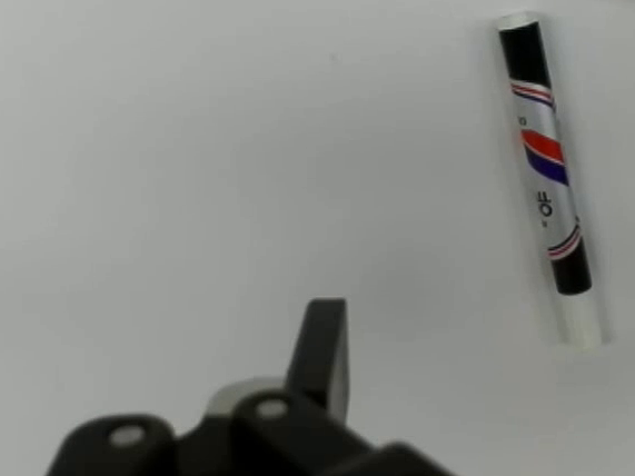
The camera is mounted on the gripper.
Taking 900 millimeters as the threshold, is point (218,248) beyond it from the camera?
No

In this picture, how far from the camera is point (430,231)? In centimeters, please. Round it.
Approx. 35 centimeters

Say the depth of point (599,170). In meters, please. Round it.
Approx. 0.33 meters

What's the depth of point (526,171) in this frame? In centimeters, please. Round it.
Approx. 34 centimeters

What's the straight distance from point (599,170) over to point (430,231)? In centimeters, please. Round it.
Approx. 8 centimeters

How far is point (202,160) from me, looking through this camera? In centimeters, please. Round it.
Approx. 36 centimeters

